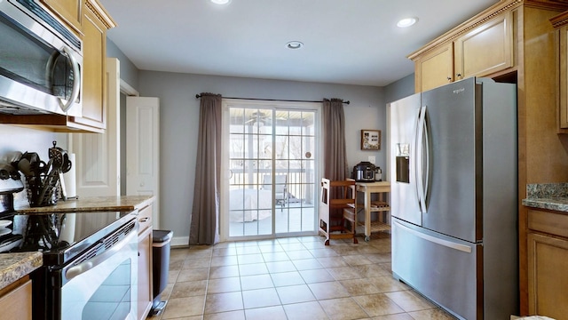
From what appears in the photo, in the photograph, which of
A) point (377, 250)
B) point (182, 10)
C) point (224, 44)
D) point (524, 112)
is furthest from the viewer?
point (377, 250)

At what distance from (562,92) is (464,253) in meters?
1.36

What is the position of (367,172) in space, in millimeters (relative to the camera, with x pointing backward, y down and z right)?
(-4188, 190, 1327)

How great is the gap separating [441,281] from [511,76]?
5.57 feet

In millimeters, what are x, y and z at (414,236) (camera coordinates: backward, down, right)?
(-2439, 707, 1198)

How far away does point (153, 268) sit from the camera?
7.07 ft

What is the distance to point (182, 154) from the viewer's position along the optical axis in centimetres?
388

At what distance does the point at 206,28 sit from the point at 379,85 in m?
3.12

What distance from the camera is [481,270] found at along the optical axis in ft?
6.18

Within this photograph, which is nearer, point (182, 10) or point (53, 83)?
point (53, 83)

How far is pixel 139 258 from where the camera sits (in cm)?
181

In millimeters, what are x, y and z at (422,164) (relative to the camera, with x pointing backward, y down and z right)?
(-2254, 34, 1183)

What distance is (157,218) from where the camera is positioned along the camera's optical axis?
12.1 feet

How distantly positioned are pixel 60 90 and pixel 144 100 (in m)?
2.38

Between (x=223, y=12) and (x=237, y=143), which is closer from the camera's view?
(x=223, y=12)

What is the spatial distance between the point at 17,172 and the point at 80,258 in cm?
109

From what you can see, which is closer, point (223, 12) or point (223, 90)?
point (223, 12)

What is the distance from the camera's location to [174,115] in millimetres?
3854

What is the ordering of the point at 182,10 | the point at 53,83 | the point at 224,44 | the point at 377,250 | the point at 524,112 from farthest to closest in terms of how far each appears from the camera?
the point at 377,250
the point at 224,44
the point at 182,10
the point at 524,112
the point at 53,83

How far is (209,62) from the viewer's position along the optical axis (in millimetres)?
3453

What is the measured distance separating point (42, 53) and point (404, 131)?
264 centimetres

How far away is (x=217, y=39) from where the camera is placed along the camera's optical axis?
2781 millimetres

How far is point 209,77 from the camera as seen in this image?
3.96 meters
